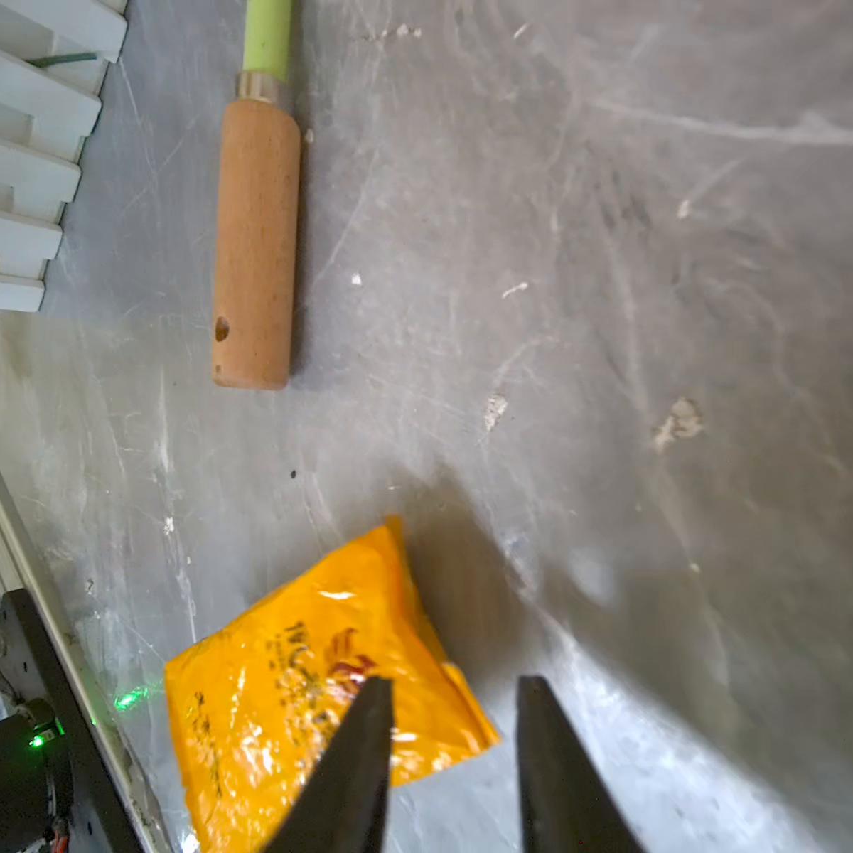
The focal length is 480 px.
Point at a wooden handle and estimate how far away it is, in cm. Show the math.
Position in the image: (262, 149)
Edge pixels: (217, 242), (296, 246)
Size in pixels = √((296 − 217)² + (246 − 242)²) = 79 px
Real size ≈ 2.4 cm
Distance from the camera = focal length × real size / size in pixels = 480 × 2.4 / 79 = 14.6 cm
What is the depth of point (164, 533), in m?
0.222
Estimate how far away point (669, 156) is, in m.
0.102
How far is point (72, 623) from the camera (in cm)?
28.4
